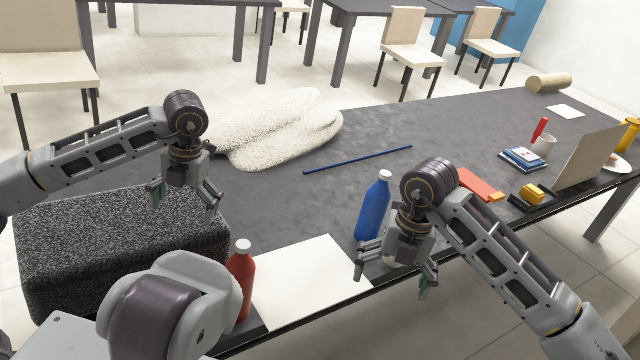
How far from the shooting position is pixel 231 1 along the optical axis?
11.154 feet

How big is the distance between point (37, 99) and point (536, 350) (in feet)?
11.622

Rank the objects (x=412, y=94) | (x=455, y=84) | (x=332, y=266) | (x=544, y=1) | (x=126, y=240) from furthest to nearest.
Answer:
(x=544, y=1), (x=455, y=84), (x=412, y=94), (x=332, y=266), (x=126, y=240)

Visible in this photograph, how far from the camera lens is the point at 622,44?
5.276 m

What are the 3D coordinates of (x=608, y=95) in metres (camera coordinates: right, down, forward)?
(3.675, -1.076, 5.506)

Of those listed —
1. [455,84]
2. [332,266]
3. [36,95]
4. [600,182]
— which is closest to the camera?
[332,266]

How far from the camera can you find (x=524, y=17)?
577.9 centimetres

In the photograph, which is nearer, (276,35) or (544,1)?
(276,35)

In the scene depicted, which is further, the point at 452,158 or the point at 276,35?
the point at 276,35

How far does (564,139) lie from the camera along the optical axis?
2386 millimetres

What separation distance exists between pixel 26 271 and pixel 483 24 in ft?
17.386

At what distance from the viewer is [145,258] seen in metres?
0.990

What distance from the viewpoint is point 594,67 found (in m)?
5.577

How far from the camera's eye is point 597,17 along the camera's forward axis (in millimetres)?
5441

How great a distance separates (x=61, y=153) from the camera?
2.453ft

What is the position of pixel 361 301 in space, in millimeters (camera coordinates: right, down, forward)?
(207, 607, 2160)

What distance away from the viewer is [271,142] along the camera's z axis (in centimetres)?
168.9

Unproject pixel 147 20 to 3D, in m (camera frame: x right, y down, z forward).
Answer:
(-1.739, -1.608, 4.357)

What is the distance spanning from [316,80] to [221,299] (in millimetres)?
4195

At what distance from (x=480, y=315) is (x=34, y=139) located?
9.323 feet

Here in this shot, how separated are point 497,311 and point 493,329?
0.442 ft

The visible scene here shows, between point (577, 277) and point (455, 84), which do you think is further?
point (455, 84)

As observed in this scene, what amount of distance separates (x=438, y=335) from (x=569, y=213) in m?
1.774
